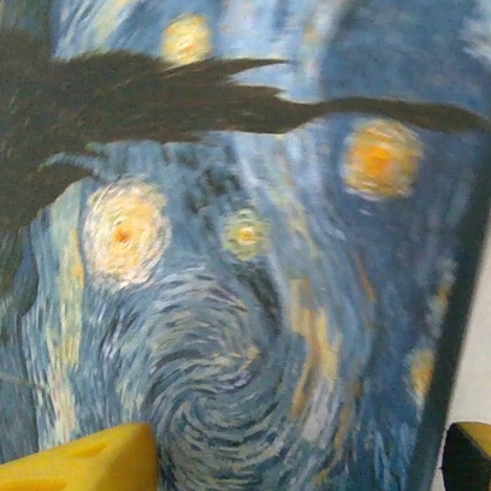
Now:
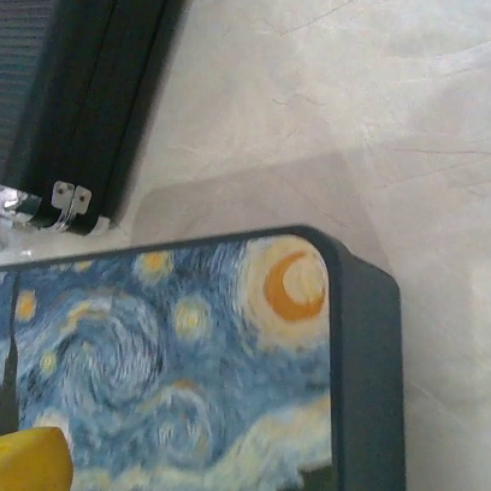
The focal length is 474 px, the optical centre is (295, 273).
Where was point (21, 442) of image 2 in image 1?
on the gripper
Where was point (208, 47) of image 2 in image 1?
out of view
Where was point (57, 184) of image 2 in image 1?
out of view
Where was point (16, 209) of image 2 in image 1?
out of view
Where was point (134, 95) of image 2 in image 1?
out of view
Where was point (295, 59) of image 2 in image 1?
out of view
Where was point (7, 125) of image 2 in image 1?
out of view
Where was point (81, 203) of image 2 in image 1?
out of view
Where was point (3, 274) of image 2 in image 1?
out of view
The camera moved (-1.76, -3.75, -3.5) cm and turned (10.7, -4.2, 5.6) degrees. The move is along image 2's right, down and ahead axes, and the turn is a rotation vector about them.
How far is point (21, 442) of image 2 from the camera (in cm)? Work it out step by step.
Match in image 1: it moves with the camera, so can't triangulate
Depth by eye ≈ 8.2 cm
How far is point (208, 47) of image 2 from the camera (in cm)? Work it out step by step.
Match in image 1: out of view, so can't triangulate
Depth by eye ≈ 26.8 cm
